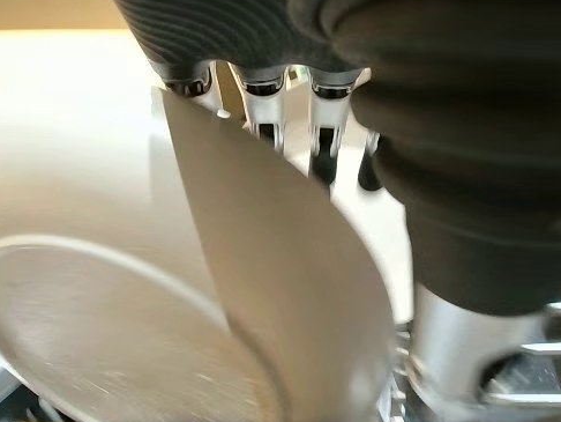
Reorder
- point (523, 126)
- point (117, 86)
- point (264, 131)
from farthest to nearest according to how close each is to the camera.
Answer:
point (264, 131) > point (117, 86) > point (523, 126)

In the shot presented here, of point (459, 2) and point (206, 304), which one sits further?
point (206, 304)

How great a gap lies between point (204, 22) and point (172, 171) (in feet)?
0.112

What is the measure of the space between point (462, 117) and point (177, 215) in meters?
0.064

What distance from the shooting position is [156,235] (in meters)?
0.089

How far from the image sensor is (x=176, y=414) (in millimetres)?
134

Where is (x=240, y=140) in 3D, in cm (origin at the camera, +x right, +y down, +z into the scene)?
(-1.0, -1.8, 9.6)

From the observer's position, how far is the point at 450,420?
0.088 m

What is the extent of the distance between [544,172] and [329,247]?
59 millimetres

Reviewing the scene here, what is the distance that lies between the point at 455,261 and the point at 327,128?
0.103m

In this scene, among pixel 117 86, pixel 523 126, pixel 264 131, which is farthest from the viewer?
pixel 264 131

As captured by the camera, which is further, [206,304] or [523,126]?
[206,304]

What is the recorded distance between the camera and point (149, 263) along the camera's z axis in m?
0.091

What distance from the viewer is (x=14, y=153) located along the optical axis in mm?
90

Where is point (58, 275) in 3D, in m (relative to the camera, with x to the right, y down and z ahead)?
(-0.064, 0.019, 0.105)

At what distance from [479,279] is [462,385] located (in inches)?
1.31

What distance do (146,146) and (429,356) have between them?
8.6 centimetres

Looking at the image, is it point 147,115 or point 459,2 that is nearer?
point 459,2

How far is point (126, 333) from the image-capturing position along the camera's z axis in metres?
0.113

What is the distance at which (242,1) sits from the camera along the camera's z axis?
7.8 cm

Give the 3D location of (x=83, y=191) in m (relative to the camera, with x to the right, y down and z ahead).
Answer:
(-0.047, -0.005, 0.088)

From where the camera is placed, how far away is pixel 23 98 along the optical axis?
0.288 ft

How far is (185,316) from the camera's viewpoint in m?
0.097
